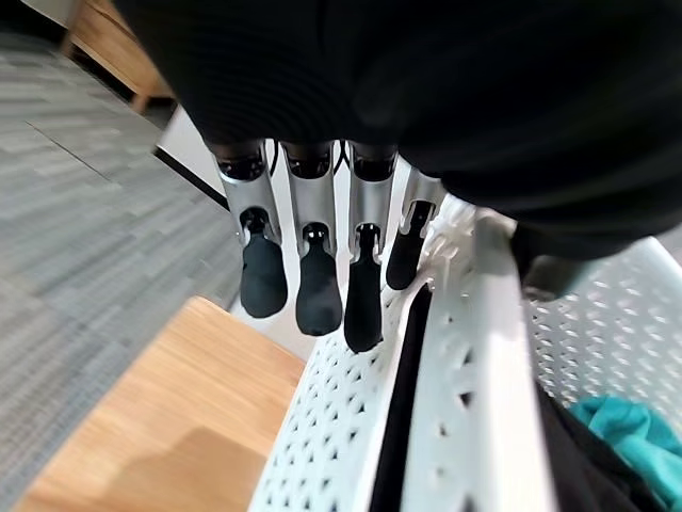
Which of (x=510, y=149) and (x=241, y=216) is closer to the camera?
(x=510, y=149)

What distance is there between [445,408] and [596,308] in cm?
20.9

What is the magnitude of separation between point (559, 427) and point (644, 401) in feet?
0.778

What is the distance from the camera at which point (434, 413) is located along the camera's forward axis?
0.254 ft

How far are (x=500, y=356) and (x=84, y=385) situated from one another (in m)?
0.781

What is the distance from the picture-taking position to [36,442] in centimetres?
51.6

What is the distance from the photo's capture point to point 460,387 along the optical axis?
7.3 cm

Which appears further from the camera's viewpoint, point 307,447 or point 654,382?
point 654,382

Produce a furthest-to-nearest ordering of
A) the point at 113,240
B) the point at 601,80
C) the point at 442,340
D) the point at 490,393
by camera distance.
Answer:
the point at 113,240 > the point at 442,340 > the point at 490,393 > the point at 601,80

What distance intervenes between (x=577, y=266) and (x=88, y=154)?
1.319 m

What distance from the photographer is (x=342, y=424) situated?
0.123 meters

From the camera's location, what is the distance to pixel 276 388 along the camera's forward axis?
1.403 feet

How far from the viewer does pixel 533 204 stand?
6.2 cm

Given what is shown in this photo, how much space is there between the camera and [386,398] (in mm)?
102

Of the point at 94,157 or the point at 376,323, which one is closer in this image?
the point at 376,323

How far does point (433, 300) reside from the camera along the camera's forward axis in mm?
111

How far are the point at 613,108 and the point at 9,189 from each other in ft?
3.820

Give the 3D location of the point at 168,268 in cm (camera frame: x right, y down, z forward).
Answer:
(-51.1, -2.1, 93.9)

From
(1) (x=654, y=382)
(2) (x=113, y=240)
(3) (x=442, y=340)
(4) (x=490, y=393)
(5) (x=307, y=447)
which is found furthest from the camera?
(2) (x=113, y=240)

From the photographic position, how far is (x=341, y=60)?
51mm

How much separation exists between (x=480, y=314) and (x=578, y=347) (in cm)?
21.6

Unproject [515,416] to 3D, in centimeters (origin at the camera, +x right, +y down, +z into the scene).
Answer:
(3.1, 2.6, 6.2)

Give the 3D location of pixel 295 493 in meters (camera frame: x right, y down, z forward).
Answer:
(-0.021, 0.083, 0.128)
